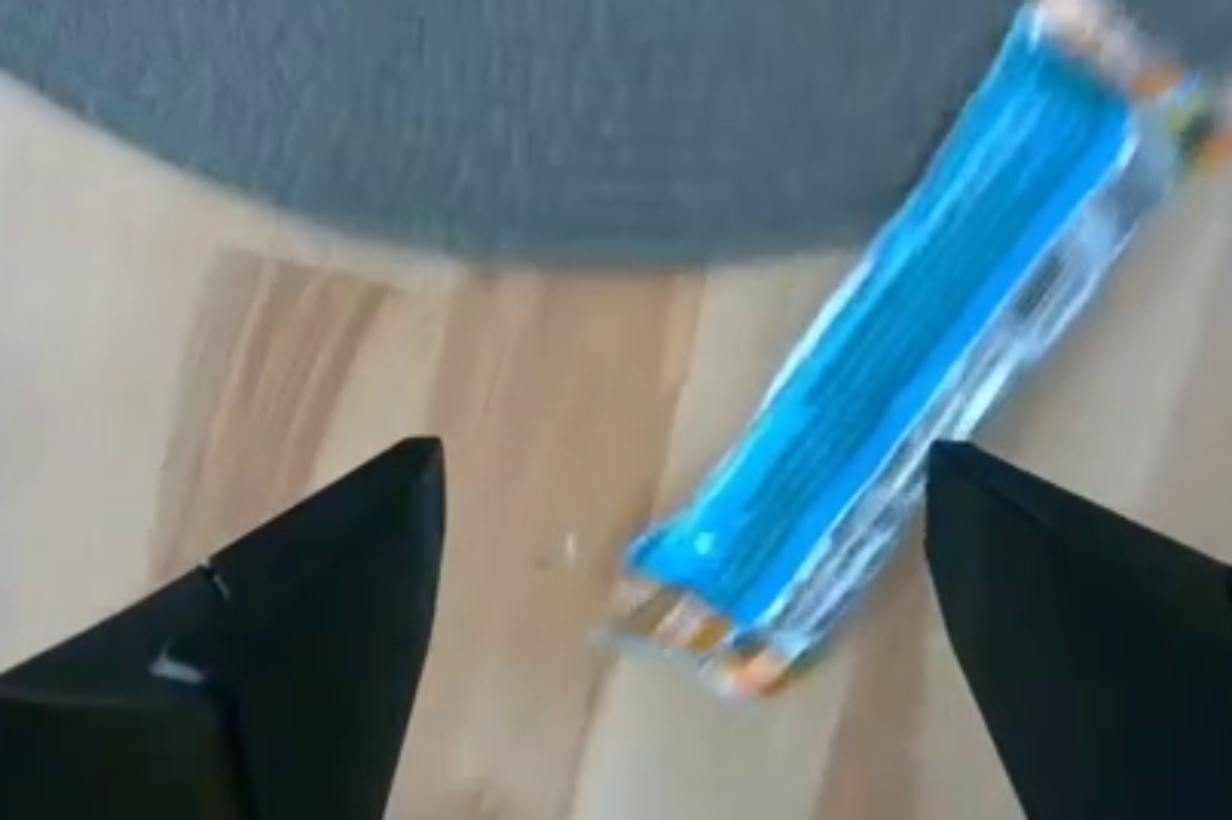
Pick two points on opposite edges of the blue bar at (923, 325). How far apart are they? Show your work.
Real size ≈ 14.1 cm
Endpoints: (651, 651), (1155, 47)
Apparent size = √((1155 − 651)² + (651 − 47)²) = 787 px
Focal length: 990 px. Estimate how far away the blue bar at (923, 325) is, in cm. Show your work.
Depth = focal length × real size / apparent size = 990 × 14.1 / 787 = 17.7 cm
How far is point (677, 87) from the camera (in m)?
0.171
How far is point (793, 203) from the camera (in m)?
0.175
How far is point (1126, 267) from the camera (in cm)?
18.0
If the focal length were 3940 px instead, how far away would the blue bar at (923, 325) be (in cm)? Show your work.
Depth = focal length × real size / apparent size = 3940 × 14.1 / 787 = 70.6 cm
